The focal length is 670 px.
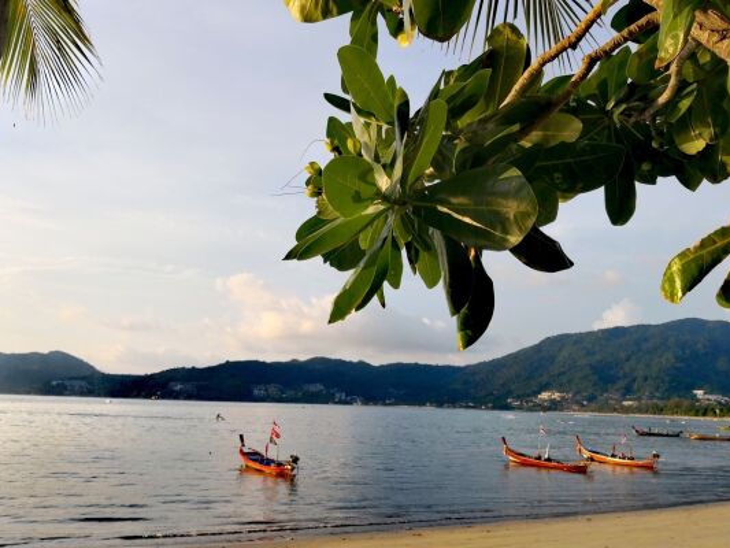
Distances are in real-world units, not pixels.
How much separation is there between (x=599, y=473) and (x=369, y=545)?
25.2 meters

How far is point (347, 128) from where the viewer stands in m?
1.08

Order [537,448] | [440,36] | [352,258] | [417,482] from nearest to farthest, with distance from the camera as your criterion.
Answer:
[440,36] < [352,258] < [417,482] < [537,448]

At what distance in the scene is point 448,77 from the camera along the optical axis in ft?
3.85

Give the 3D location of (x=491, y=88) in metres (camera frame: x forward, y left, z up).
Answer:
(1.06, -0.20, 0.30)

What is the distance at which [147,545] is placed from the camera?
2055cm

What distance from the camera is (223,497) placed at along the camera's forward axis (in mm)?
30739

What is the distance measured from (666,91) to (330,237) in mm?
670

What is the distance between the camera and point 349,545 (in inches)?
759

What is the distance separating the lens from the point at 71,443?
6127 cm

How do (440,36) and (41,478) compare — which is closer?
(440,36)

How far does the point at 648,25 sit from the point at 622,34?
0.15ft

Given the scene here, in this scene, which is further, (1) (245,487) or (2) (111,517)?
(1) (245,487)

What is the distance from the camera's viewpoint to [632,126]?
1233 mm

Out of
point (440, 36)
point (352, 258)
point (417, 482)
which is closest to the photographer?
point (440, 36)

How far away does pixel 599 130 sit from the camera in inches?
47.0

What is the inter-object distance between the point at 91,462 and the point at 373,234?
165ft

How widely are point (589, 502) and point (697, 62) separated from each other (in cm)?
3098

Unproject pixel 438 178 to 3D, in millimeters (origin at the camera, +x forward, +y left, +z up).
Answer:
(940, -104, 134)

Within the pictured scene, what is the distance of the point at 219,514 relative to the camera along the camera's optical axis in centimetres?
2620

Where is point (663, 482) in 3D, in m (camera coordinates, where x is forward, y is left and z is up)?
(36.43, -16.45, -11.50)

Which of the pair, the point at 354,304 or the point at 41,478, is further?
the point at 41,478

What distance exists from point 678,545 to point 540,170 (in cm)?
1912
